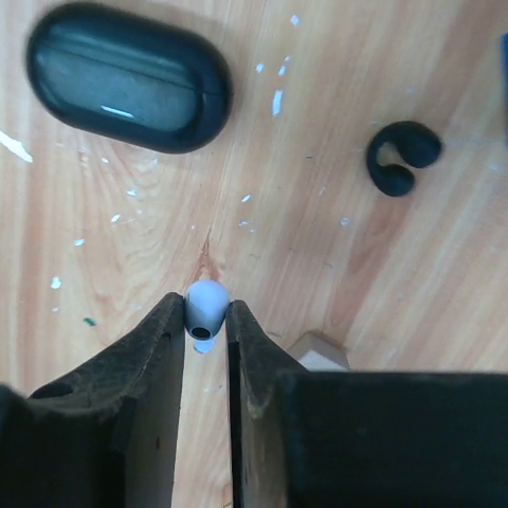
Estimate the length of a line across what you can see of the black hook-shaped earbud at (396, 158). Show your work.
True span ≈ 2.5 cm
Opposite edges: (375, 184), (424, 126)
Apparent span = sqrt((424 - 375)^2 + (184 - 126)^2) = 76 px
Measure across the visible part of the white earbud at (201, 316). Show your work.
True span ≈ 1.9 cm
Opposite edges: (194, 338), (213, 281)
Apparent span = sqrt((213 - 194)^2 + (338 - 281)^2) = 60 px
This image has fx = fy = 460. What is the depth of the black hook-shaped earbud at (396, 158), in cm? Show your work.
Distance from the camera = focal length * true span / apparent span = 460 * 2.5 / 76 = 15.1 cm
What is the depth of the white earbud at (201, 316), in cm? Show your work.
Distance from the camera = focal length * true span / apparent span = 460 * 1.9 / 60 = 14.6 cm
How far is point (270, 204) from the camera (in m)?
0.180
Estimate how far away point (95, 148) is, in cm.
17.3
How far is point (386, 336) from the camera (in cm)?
20.9
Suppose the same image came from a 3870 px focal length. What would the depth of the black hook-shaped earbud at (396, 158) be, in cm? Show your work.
Distance from the camera = focal length * true span / apparent span = 3870 * 2.5 / 76 = 127.3 cm
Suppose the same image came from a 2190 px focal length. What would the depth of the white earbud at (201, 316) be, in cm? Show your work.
Distance from the camera = focal length * true span / apparent span = 2190 * 1.9 / 60 = 69.3 cm
